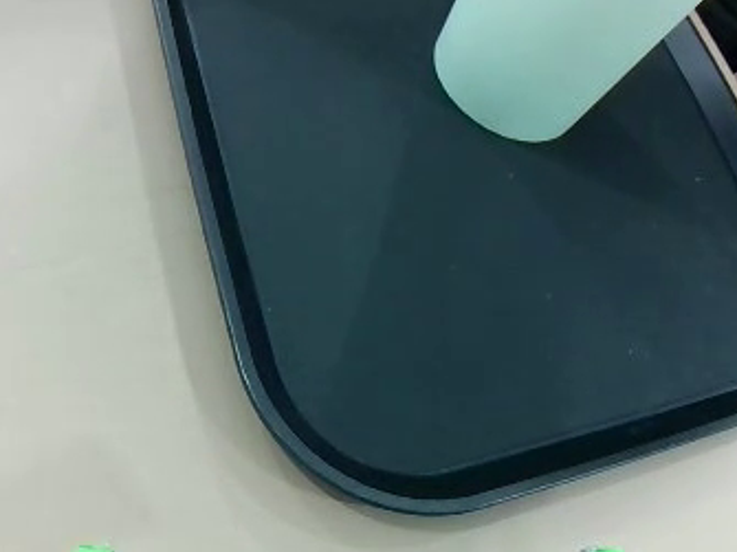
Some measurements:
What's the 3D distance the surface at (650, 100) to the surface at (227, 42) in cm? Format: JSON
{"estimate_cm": 19.6}
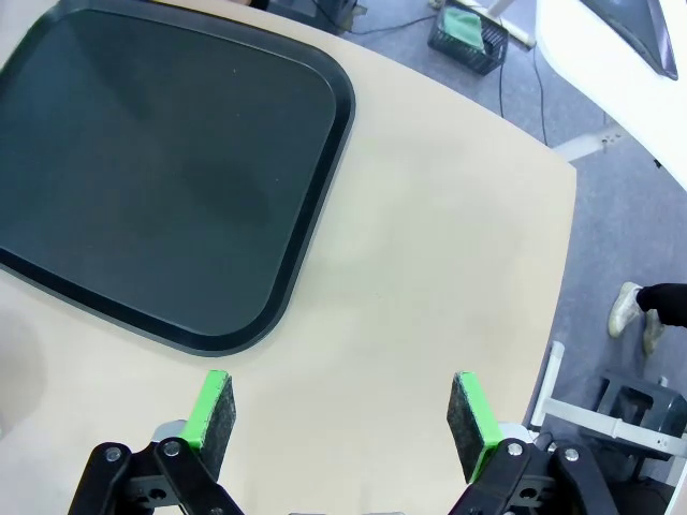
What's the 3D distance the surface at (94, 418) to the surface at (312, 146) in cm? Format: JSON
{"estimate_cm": 28.9}
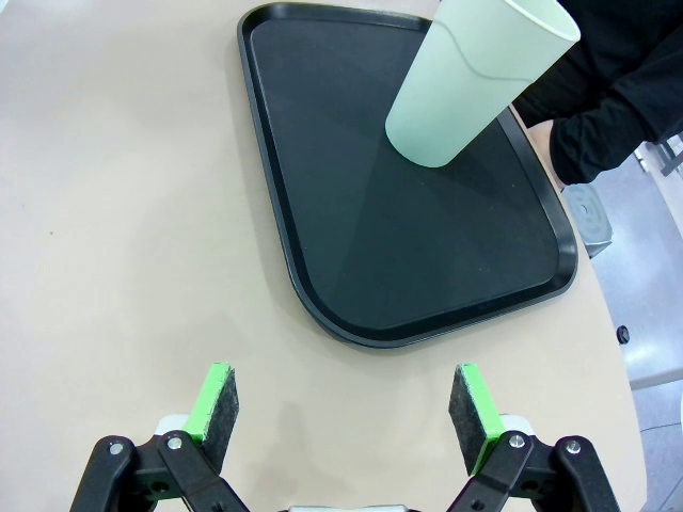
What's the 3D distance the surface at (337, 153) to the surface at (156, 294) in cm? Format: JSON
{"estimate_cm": 16.7}
